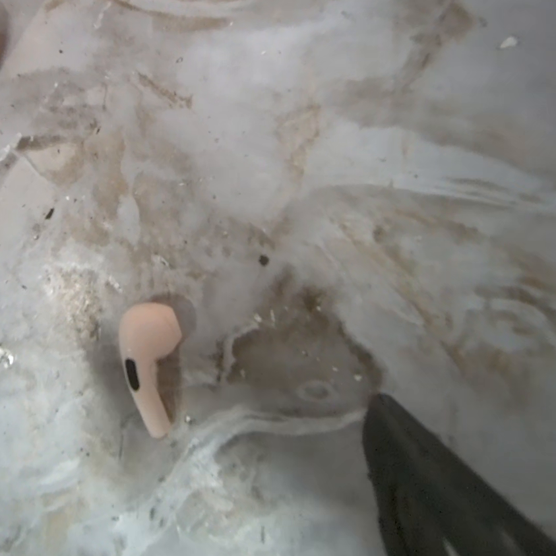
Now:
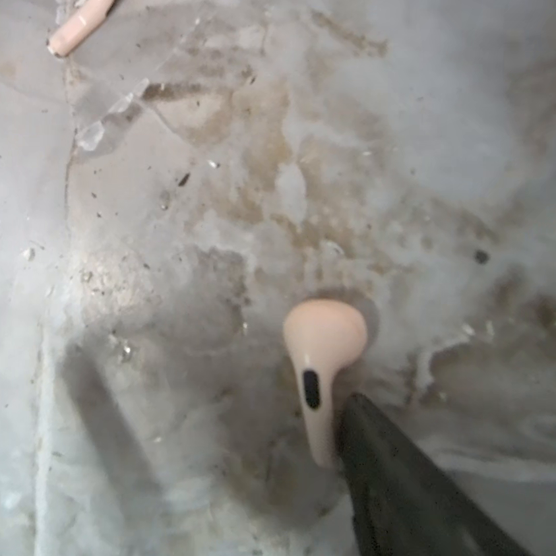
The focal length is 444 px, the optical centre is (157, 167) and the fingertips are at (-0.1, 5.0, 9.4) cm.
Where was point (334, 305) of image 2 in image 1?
[154, 307]
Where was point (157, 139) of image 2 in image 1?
[29, 181]
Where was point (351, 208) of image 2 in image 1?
[172, 228]
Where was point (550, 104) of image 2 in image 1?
[304, 139]
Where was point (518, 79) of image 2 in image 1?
[282, 121]
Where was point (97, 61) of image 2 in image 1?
out of view
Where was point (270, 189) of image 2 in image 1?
[113, 217]
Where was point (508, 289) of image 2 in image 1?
[283, 284]
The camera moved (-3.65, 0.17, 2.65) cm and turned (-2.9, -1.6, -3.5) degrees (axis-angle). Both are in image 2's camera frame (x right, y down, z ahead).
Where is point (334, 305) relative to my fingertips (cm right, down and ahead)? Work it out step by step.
Same point in image 1: (154, 307)
Lens distortion: small
With the camera's turn undone = (154, 307) rotated by (2.9, 1.6, 3.5) degrees = (159, 283)
Shift in x = 159 - 334 = -175 px
Pixels from centre = 159 - 157 = 2 px
Depth = (focal length * move right - pixels from centre * move ahead) / shift = (444 * (-3.65) - 2 * 2.65) / (-175) = (-1620.6 - 5.3) / (-175) = -1625.9 / (-175) = 9.3 cm
Right of the camera ~ 3.7 cm
Down from the camera ~ 2.7 cm
From the fingertips = (right, down, depth) - fingertips = (3.7, 2.7, 9.3) - (-0.1, 5.0, 9.4) = (3.8, -2.3, -0.1) cm
Is that point where the fingertips would close? no
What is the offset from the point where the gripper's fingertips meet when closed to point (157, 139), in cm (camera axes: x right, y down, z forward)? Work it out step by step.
Same point in image 1: (29, 181)
Lens distortion: small
With the camera's turn undone = (29, 181) rotated by (2.9, 1.6, 3.5) degrees = (42, 151)
Shift in x = 42 - 157 = -115 px
Pixels from centre = 42 - 157 = -115 px
Depth = (focal length * move right - pixels from centre * move ahead) / shift = (444 * (-3.65) - (-115) * 2.65) / (-115) = (-1620.6 - (-304.75)) / (-115) = -1315.85 / (-115) = 11.4 cm
Right of the camera = (x - centre x) * depth / focal length = (157 - 157) * 11.4 / 444 = 0.0 cm
Down from the camera = (y - centre y) * depth / focal length = (139 - 167) * 11.4 / 444 = -0.7 cm
From the fingertips = (right, down, depth) - fingertips = (0.0, -0.7, 11.4) - (-0.1, 5.0, 9.4) = (0.1, -5.7, 2.0) cm
Is that point where the fingertips would close? no
